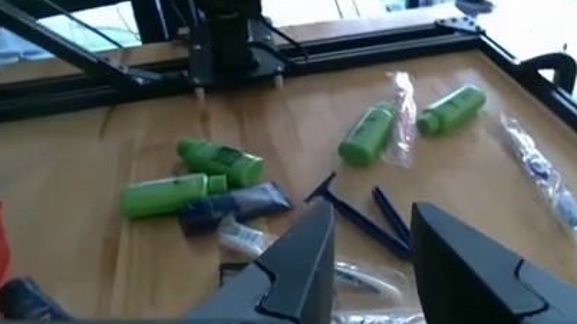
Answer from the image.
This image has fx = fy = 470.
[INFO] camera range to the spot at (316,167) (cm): 49.7
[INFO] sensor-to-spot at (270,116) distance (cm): 58.1
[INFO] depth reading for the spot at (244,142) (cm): 54.2
